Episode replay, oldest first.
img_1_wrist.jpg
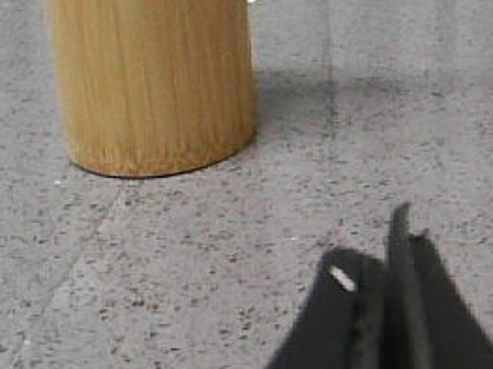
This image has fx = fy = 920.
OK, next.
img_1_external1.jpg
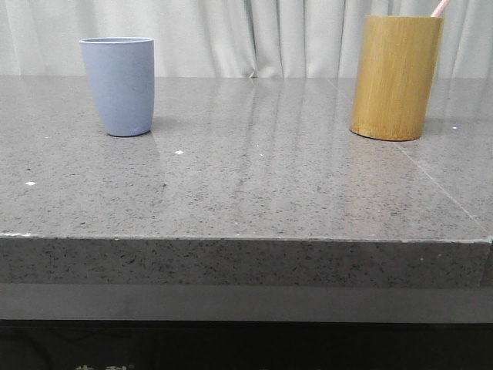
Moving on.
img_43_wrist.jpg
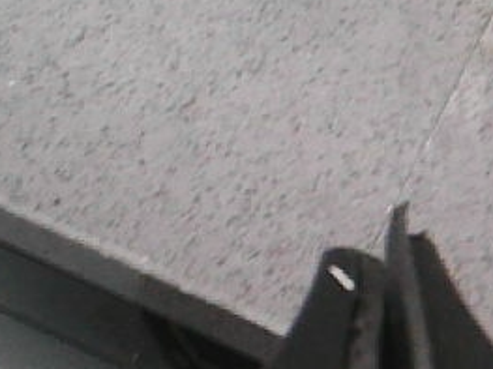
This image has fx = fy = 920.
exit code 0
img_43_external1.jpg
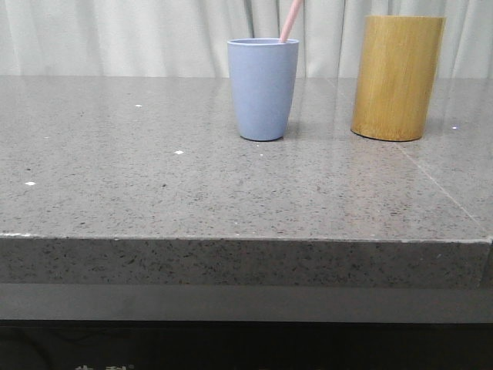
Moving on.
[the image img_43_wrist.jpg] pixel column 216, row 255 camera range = 14.2 inches
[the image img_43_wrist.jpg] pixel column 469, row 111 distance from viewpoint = 15.2 inches
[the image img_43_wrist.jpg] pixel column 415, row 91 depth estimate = 15.5 inches
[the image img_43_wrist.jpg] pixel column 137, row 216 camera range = 14.7 inches
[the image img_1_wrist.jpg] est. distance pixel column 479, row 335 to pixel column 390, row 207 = 9.9 inches
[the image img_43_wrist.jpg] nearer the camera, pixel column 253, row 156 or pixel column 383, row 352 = Pixel column 383, row 352
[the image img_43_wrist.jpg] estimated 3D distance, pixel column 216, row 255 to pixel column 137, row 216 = 1.4 inches
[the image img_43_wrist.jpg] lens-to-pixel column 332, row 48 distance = 16.3 inches
